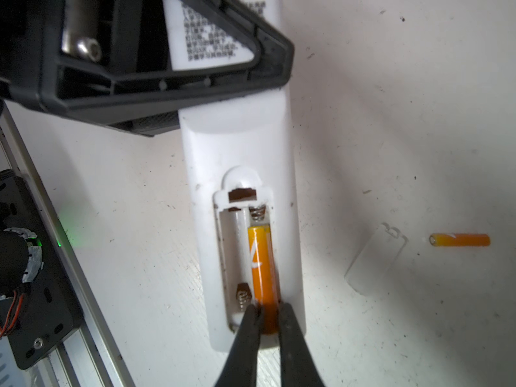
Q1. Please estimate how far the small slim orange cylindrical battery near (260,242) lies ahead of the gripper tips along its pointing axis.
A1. 0.6 in

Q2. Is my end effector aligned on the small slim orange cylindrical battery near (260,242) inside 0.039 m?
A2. yes

